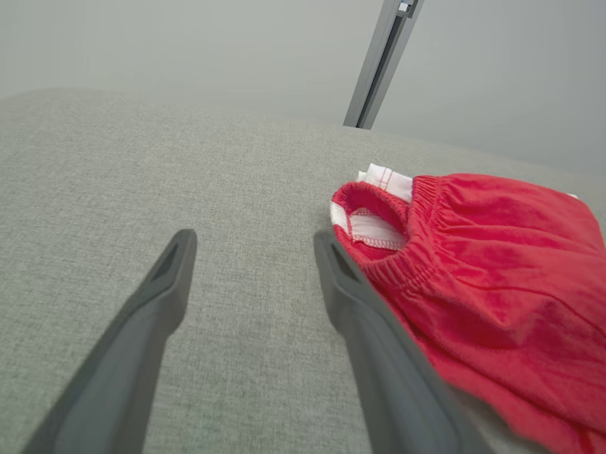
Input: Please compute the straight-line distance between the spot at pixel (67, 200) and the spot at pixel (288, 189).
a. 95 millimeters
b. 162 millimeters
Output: b. 162 millimeters
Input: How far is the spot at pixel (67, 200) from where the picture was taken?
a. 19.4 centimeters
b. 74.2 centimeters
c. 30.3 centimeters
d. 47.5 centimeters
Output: a. 19.4 centimeters
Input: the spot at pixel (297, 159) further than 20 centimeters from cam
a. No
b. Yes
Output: b. Yes
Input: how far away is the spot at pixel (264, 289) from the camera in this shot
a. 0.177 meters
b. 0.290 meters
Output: a. 0.177 meters
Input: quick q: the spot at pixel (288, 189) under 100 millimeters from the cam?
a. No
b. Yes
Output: a. No
